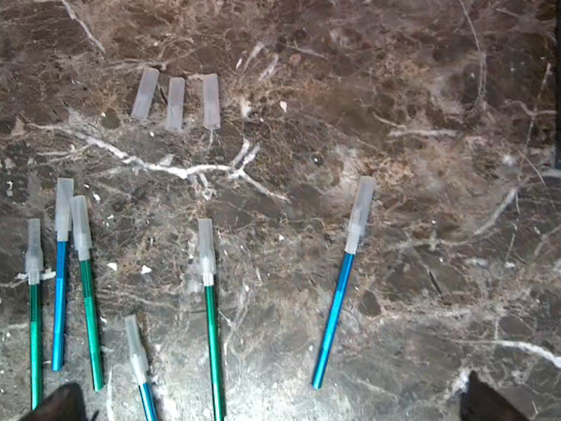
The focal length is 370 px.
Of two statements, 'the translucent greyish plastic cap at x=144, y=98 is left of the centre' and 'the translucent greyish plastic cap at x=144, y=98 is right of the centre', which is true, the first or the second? the first
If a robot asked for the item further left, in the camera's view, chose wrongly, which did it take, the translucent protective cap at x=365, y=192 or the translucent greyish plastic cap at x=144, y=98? the translucent protective cap
